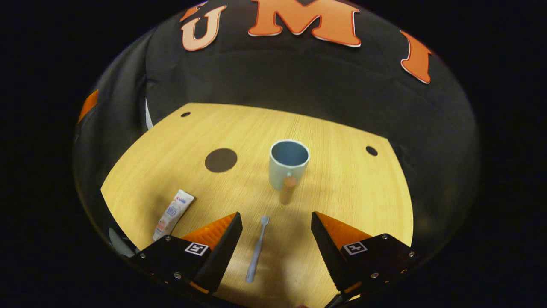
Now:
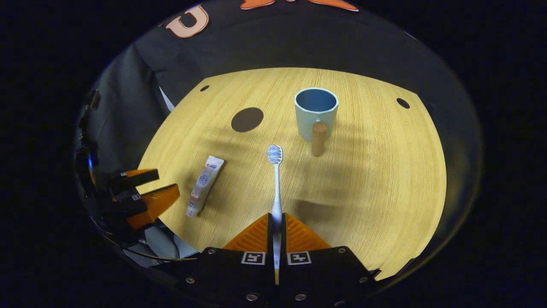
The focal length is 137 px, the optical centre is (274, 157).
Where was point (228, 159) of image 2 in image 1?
[198, 196]
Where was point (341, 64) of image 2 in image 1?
[319, 112]
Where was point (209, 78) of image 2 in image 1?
[192, 103]
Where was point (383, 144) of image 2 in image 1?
[348, 192]
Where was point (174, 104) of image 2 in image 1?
[153, 123]
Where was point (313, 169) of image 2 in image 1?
[280, 217]
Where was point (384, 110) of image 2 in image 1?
[352, 158]
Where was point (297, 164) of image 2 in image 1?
[265, 211]
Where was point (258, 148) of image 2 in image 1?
[228, 191]
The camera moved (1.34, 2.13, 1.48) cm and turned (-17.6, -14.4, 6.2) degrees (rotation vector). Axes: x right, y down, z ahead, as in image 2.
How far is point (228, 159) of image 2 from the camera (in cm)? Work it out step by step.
Same point in image 1: (198, 196)
Lens distortion: too large to triangulate
Depth: about 29.8 cm
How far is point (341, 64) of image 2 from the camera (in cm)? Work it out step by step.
Same point in image 1: (319, 112)
Lens distortion: too large to triangulate
Depth: about 33.2 cm
